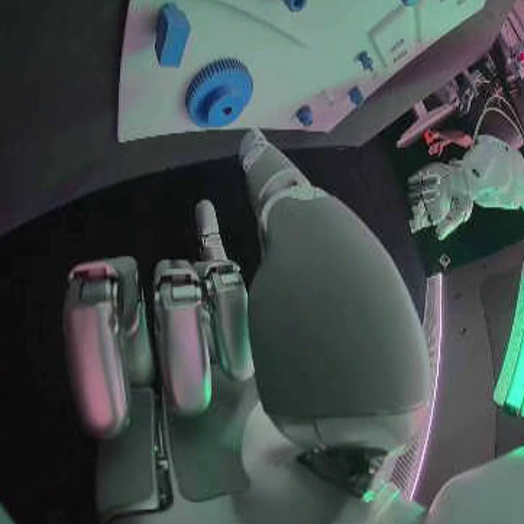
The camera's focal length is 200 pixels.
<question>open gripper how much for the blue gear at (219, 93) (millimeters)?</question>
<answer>55</answer>
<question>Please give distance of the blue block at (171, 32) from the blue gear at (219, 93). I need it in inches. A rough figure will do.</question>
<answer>3</answer>
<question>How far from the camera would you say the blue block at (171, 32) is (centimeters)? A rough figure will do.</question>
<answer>7</answer>
